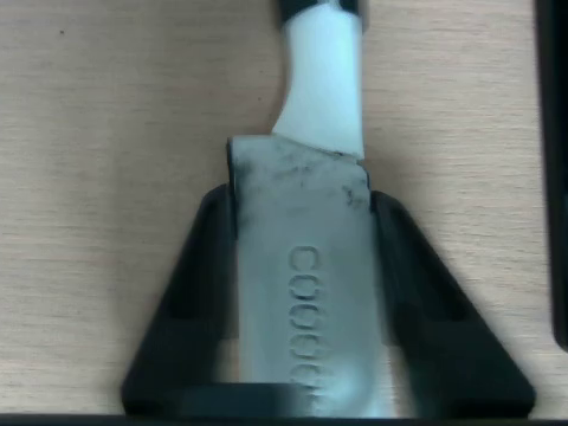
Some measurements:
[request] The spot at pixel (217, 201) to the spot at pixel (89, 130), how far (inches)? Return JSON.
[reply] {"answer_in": 2.9}
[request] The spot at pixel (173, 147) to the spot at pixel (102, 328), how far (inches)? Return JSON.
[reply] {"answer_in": 2.9}
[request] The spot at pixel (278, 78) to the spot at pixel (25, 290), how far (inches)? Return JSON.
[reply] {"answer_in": 5.0}
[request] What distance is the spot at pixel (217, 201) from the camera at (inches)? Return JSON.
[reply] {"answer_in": 4.6}
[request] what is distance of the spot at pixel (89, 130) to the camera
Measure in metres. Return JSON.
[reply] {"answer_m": 0.151}
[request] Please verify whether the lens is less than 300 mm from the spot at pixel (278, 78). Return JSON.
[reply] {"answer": true}
